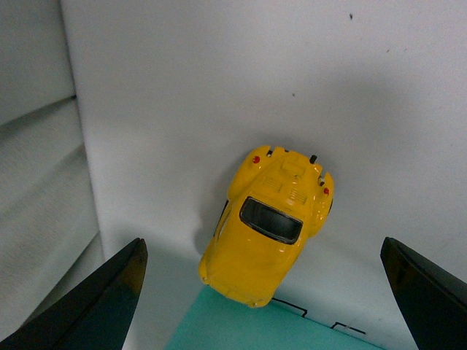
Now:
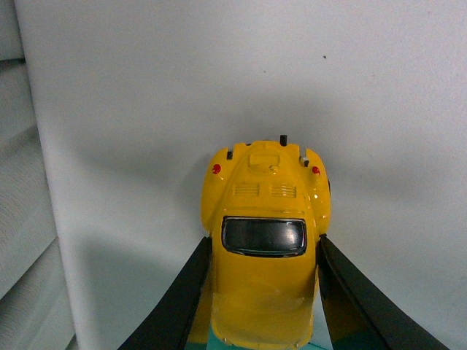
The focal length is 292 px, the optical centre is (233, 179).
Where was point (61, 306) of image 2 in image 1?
hidden
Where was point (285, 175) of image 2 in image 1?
moved
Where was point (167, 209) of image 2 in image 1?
[187, 207]
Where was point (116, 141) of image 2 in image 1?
[145, 154]
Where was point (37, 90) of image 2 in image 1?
[84, 116]
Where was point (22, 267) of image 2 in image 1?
[75, 254]
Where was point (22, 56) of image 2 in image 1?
[73, 92]
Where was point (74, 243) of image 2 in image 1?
[113, 236]
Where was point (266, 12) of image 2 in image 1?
[256, 57]
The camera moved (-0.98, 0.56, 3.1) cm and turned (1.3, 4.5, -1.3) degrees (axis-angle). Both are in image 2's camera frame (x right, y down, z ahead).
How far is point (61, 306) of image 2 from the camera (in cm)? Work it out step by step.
Same point in image 1: hidden, so can't triangulate
Depth ≈ 20.6 cm
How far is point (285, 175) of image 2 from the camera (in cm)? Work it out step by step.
Same point in image 1: it moved, so can't triangulate
Depth ≈ 9.2 cm
